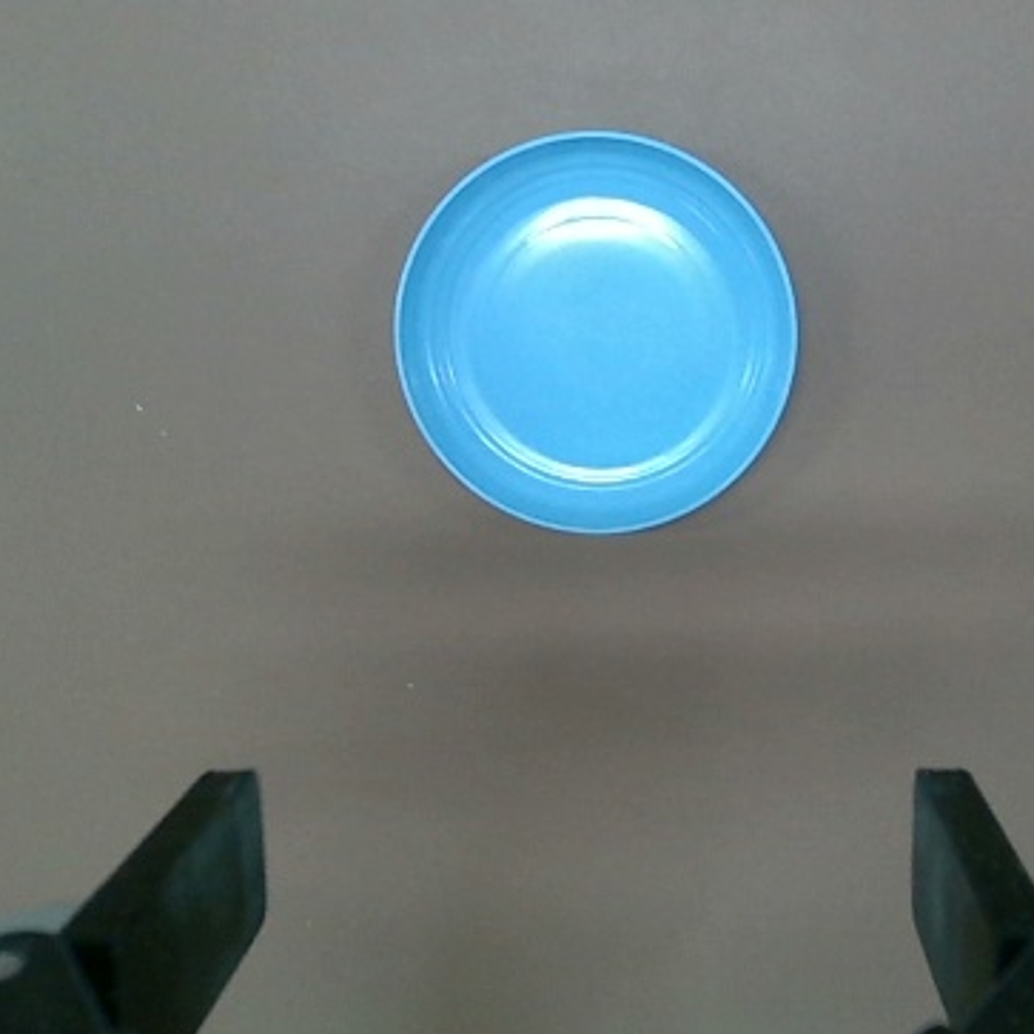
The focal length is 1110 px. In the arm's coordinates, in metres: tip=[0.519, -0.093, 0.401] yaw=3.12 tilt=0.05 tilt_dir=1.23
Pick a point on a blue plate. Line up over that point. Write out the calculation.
Blue plate: at (599, 314)
Where the gripper would land: (652, 395)
Error right in the image ≈ -0.026 m
Error up in the image ≈ 0.041 m
Image right, in the arm's axes = (cos(yaw), sin(yaw)) = (cos(3.12), sin(3.12)) = (-1.000, 0.022)
Image up, in the arm's axes = (-sin(yaw), cos(yaw)) = (-0.022, -1.000)
Move = error right × image right + error up × image up = -0.026 × (-1.000, 0.022) + 0.041 × (-0.022, -1.000) = (0.025, -0.042) m
New position = tip + move = (0.519, -0.093) + (0.025, -0.042) = (0.544, -0.135) m
Length of the move = √(0.025² + (-0.042)²) = 0.049 m
Lined up to begin with (within 0.02 m)? 0.049 ≥ 0.02, so no
